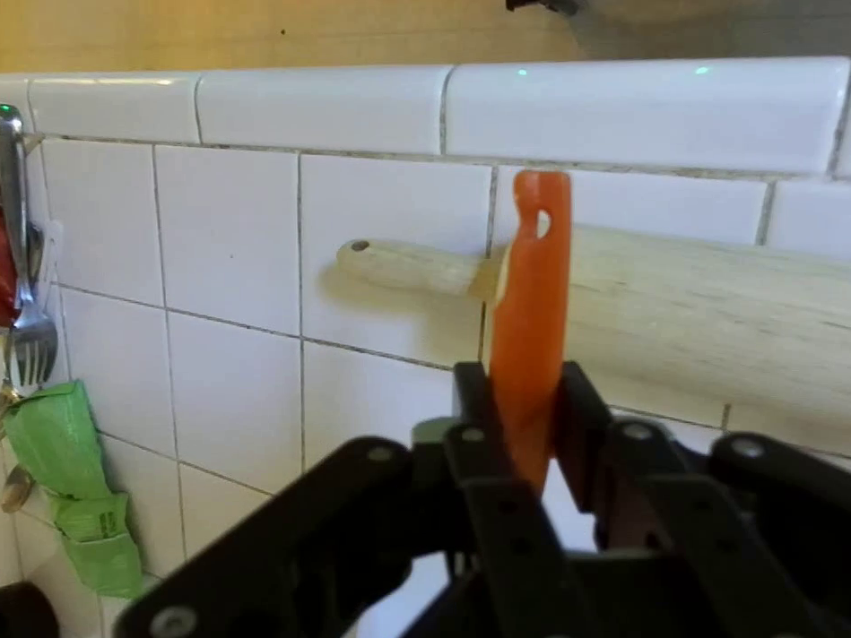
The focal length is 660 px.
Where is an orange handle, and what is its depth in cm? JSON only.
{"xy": [530, 310], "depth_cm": 15.4}
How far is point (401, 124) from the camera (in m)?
0.317
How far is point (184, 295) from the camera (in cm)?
42.2
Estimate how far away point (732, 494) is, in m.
0.117
